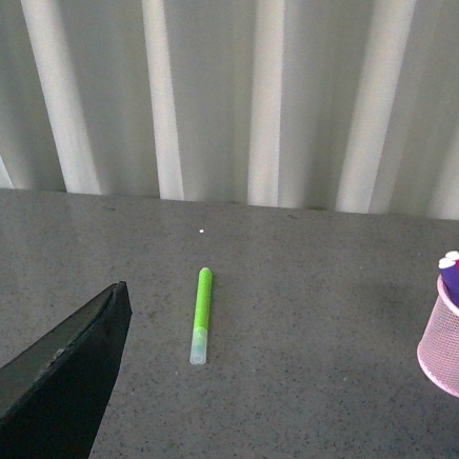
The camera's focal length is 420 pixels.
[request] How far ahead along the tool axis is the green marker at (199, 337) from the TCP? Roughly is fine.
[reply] 23 cm
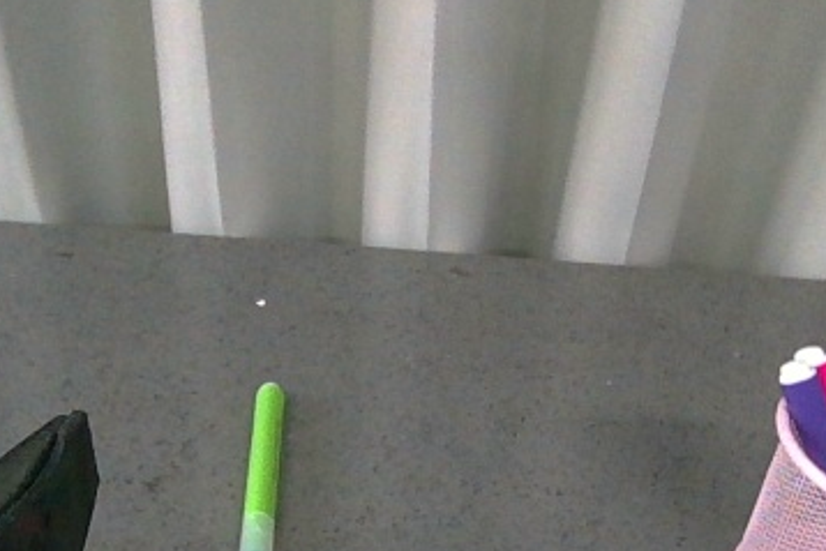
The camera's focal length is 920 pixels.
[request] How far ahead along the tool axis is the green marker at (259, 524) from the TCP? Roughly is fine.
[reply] 24 cm
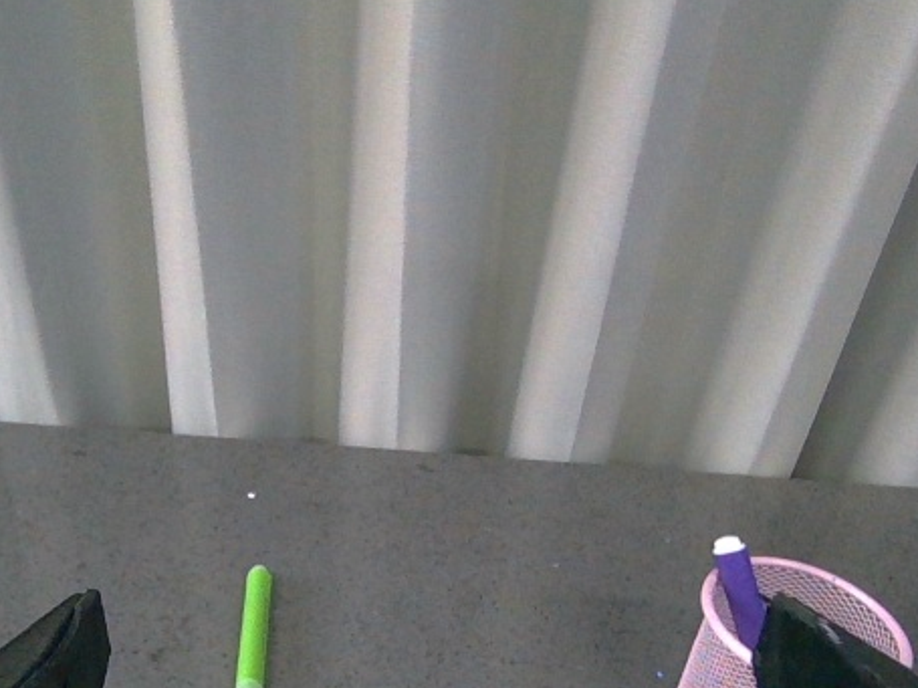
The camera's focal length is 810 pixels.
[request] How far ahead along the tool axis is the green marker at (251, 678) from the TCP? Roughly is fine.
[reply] 25 cm
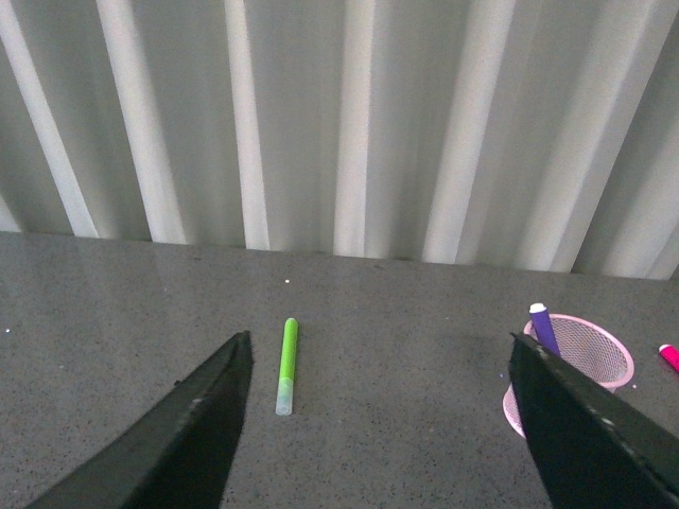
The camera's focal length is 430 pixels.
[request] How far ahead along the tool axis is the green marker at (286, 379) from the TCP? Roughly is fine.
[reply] 24 cm
